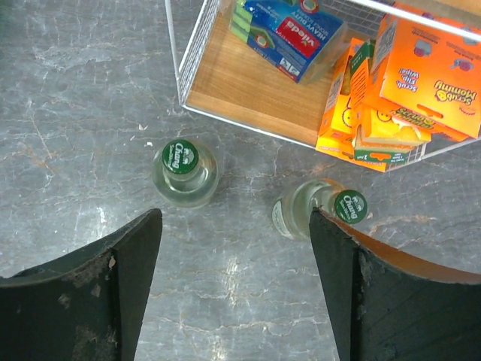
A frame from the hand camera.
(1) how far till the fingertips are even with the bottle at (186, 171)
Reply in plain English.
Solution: The axial distance from the jaws to the bottle at (186, 171) is 6.4 cm.
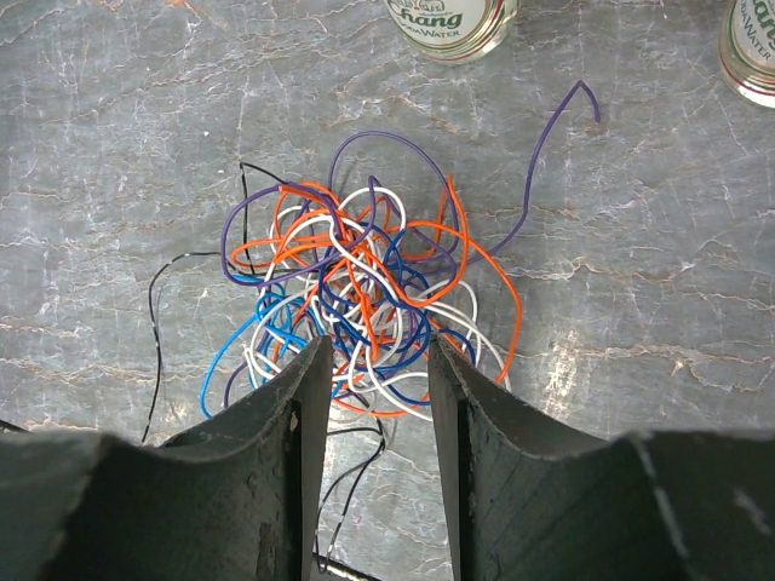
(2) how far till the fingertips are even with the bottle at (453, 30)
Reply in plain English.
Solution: The axial distance from the jaws to the bottle at (453, 30) is 13.3 cm.
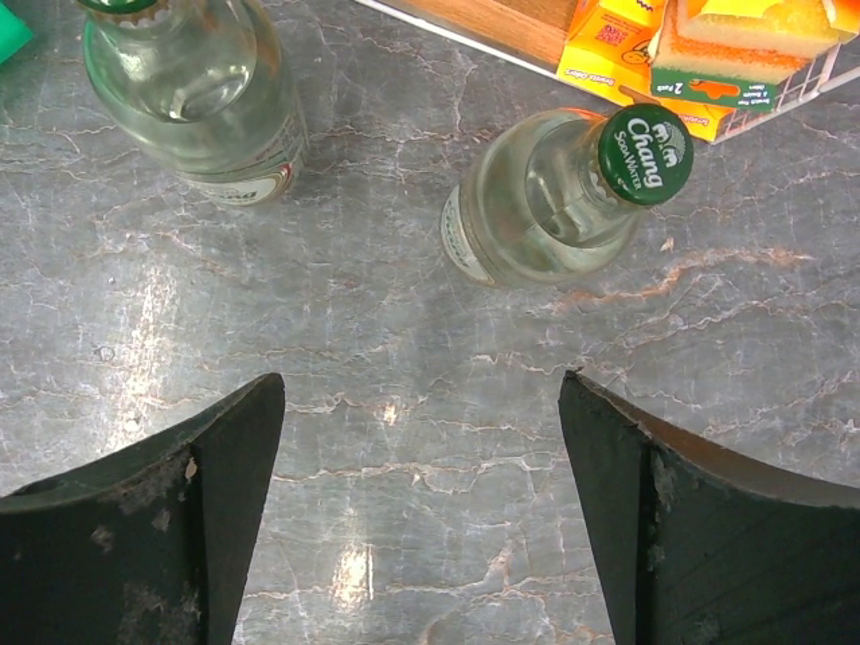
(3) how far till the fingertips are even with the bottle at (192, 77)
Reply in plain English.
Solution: The axial distance from the jaws to the bottle at (192, 77) is 7.0 cm.
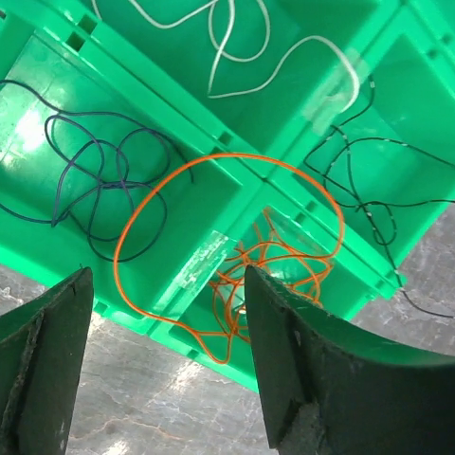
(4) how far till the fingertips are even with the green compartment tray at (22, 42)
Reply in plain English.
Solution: The axial distance from the jaws to the green compartment tray at (22, 42) is 14.9 cm.
